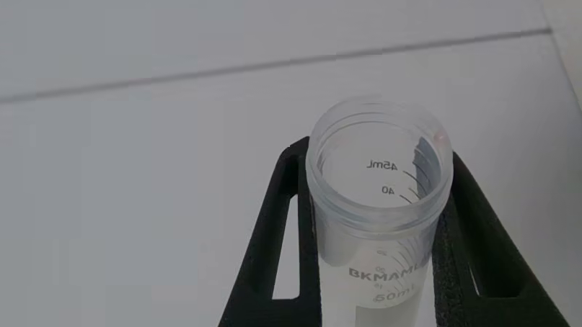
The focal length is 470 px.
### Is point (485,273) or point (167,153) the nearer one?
point (485,273)

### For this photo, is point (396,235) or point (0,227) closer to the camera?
point (396,235)

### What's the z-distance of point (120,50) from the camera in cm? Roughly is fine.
41 cm

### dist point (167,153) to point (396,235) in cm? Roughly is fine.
30 cm

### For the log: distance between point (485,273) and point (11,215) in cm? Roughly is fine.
38 cm

